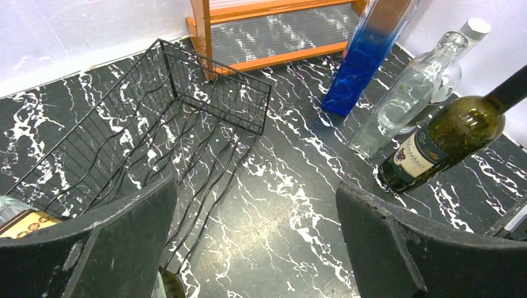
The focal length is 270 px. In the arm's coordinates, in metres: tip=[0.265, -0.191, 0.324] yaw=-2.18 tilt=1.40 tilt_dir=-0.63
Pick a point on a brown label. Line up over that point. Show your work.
Brown label: pixel (32, 220)
Spot straight below the gripper: (232, 262)
Error right in the picture ≈ -0.205 m
Error up in the picture ≈ 0.013 m
Picture right, in the arm's axes = (cos(yaw), sin(yaw)) = (cos(-2.18), sin(-2.18)) = (-0.572, -0.820)
Picture up, in the arm's axes = (-sin(yaw), cos(yaw)) = (0.820, -0.572)
Move = error right × picture right + error up × picture up = -0.205 × (-0.572, -0.820) + 0.013 × (0.820, -0.572) = (0.128, 0.161) m
Goal = tip + move = (0.265, -0.191) + (0.128, 0.161) = (0.393, -0.030) m
Distance to move = √(0.128² + 0.161²) = 0.206 m
Lined up before the move (within 0.02 m)? 0.206 ≥ 0.02, so no
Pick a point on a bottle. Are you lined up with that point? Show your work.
Bottle: pixel (463, 128)
Spot straight below the gripper: (232, 262)
Error right in the picture ≈ 0.284 m
Error up in the picture ≈ 0.140 m
Picture right, in the arm's axes = (cos(yaw), sin(yaw)) = (cos(-2.18), sin(-2.18)) = (-0.572, -0.820)
Picture up, in the arm's axes = (-sin(yaw), cos(yaw)) = (0.820, -0.572)
Move = error right × picture right + error up × picture up = 0.284 × (-0.572, -0.820) + 0.140 × (0.820, -0.572) = (-0.048, -0.313) m
Goal = tip + move = (0.265, -0.191) + (-0.048, -0.313) = (0.217, -0.504) m
Distance to move = √((-0.048)² + (-0.313)²) = 0.317 m
Lined up (within 0.02 m)? 0.317 ≥ 0.02, so no
